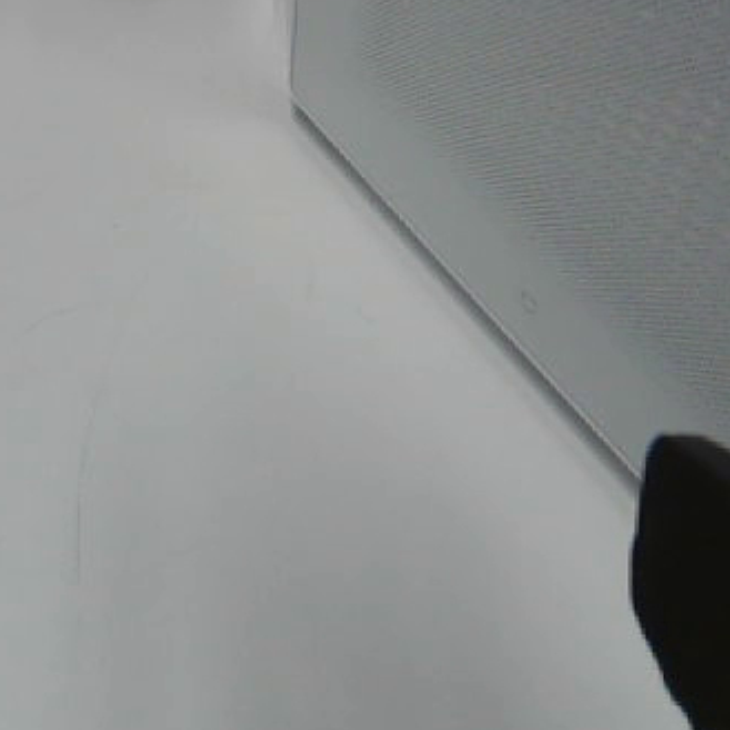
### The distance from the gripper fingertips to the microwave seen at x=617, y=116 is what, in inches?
roughly 10.4 inches

